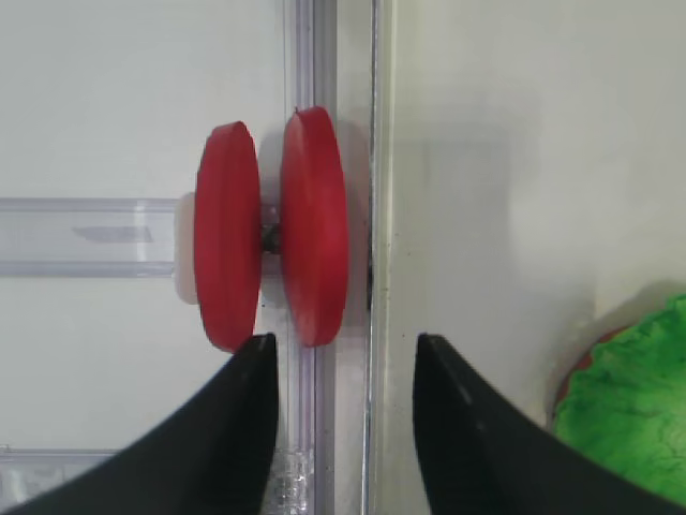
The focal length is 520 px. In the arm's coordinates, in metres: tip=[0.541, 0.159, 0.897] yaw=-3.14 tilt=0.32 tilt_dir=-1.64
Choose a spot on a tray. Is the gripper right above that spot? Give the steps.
Tray: pixel (377, 323)
Spot straight below the gripper: (343, 316)
Gap right in the image ≈ 0.017 m
Gap up in the image ≈ -0.018 m
Image right, in the arm's axes = (cos(yaw), sin(yaw)) = (cos(-3.14), sin(-3.14)) = (-1.000, -0.002)
Image up, in the arm's axes = (-sin(yaw), cos(yaw)) = (0.002, -1.000)
Move = gap right × image right + gap up × image up = 0.017 × (-1.000, -0.002) + (-0.018) × (0.002, -1.000) = (-0.017, 0.018) m
Goal = tip + move = (0.541, 0.159) + (-0.017, 0.018) = (0.524, 0.177) m
Length of the move = √((-0.017)² + 0.018²) = 0.025 m
Lined up (within 0.02 m)? 0.025 ≥ 0.02, so no
